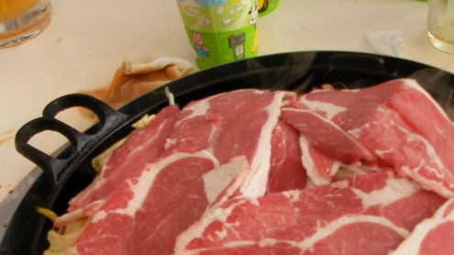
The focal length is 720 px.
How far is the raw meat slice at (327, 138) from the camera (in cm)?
47.0
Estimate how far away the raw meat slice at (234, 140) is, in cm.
49.2
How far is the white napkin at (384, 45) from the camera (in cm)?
65.1
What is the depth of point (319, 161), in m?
0.464
